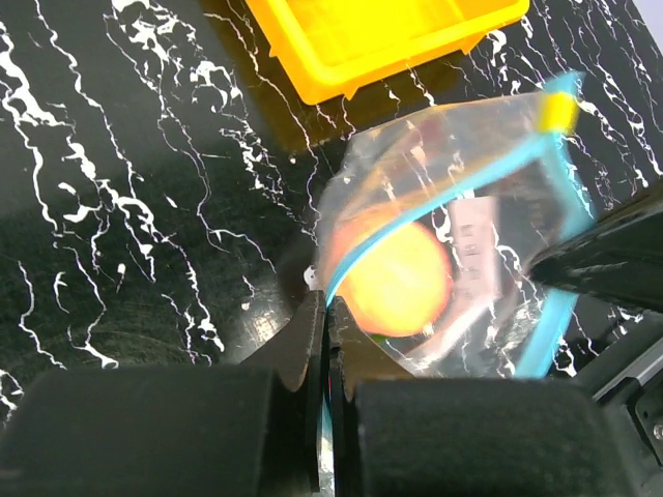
excess range of point (362, 50) relative to point (172, 356) ... 10cm.
estimated depth of point (82, 82) ... 30cm.
point (228, 118) depth from viewpoint ... 33cm.
sensor-to-point (615, 352) distance ... 41cm.
dist point (82, 82) to point (615, 352) ... 54cm.
point (247, 324) range from camera ... 30cm.
depth of point (595, 290) ... 17cm.
